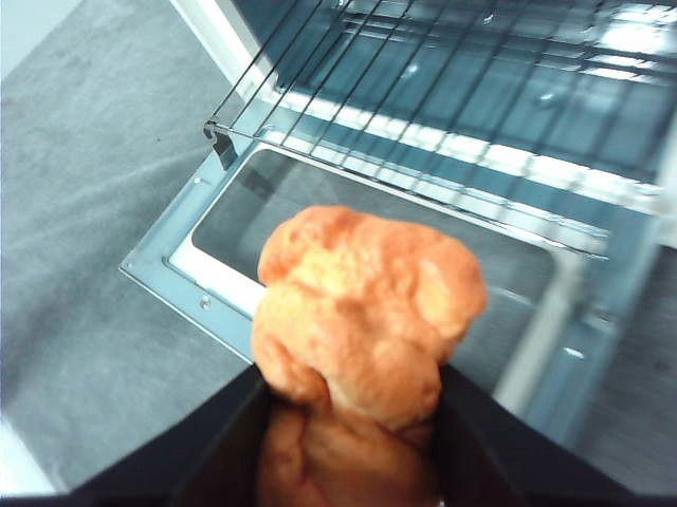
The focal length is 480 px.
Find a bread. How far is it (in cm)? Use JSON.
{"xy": [372, 298], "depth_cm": 9.6}
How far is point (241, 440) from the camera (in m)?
0.091
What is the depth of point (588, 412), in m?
0.238
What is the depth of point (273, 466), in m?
0.093
